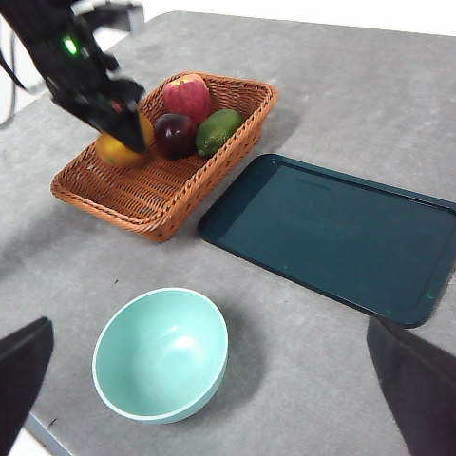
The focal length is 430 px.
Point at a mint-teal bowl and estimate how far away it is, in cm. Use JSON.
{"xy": [161, 351], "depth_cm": 41.6}
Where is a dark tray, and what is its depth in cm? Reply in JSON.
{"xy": [376, 246], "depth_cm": 44.7}
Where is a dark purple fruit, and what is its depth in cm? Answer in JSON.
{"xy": [176, 128], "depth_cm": 56.7}
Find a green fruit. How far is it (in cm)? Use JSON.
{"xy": [219, 125], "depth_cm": 55.7}
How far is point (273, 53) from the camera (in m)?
0.765
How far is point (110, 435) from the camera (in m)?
0.384
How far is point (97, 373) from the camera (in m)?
0.362
